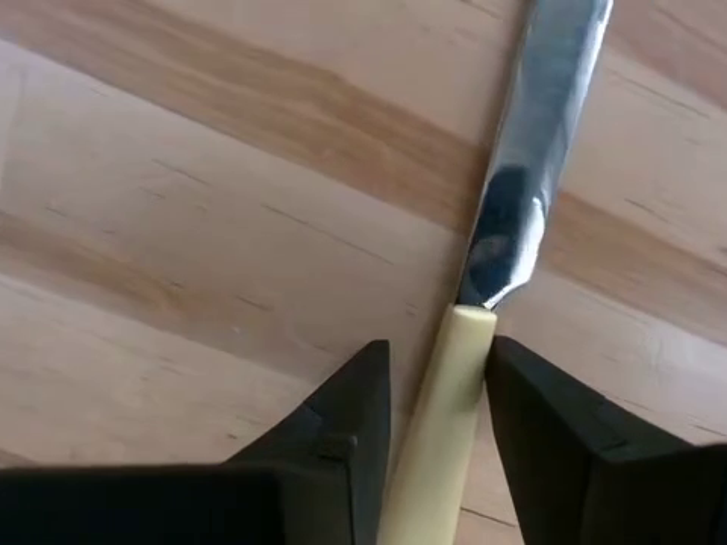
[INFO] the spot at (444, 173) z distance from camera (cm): 9.6
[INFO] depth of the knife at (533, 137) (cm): 9.4
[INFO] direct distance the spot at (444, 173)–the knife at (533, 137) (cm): 1.9
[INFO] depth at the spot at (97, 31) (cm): 8.7
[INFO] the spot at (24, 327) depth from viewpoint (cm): 10.2
